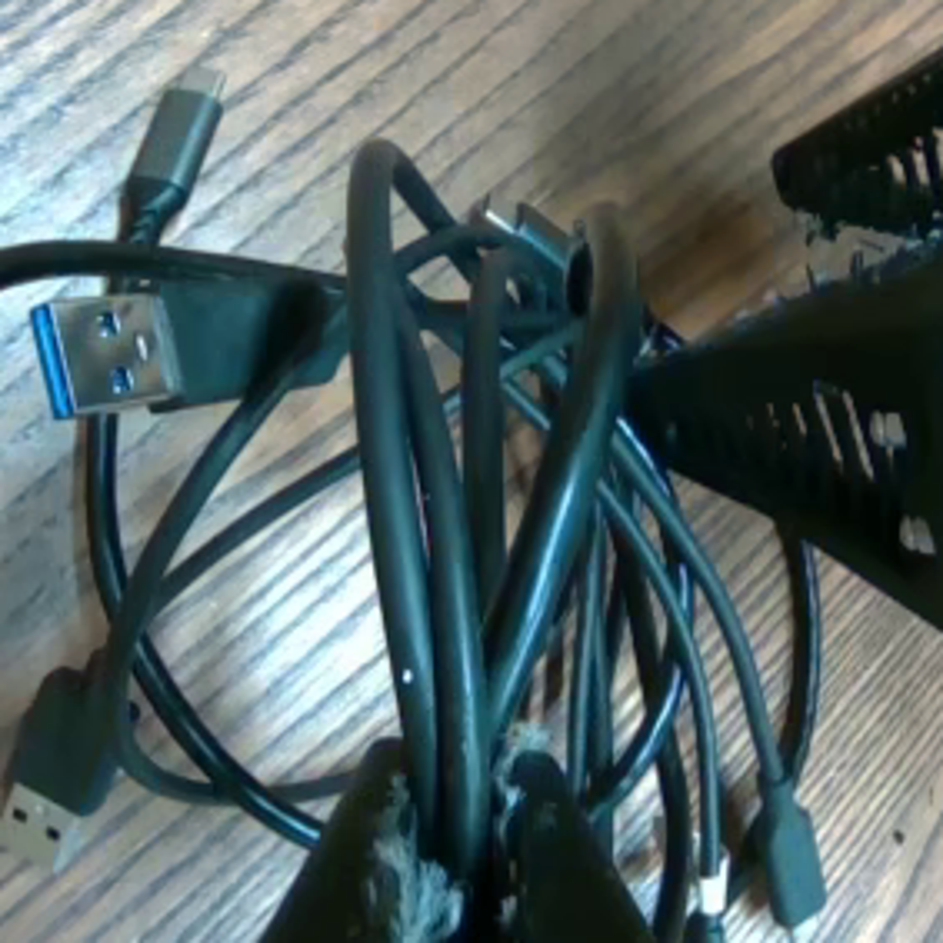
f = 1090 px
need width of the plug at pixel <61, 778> The breadth of the plug at pixel <61, 778> is about 16 mm.
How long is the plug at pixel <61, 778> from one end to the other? The length of the plug at pixel <61, 778> is about 34 mm.
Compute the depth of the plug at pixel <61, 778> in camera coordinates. The camera sees the plug at pixel <61, 778> at a depth of 174 mm.
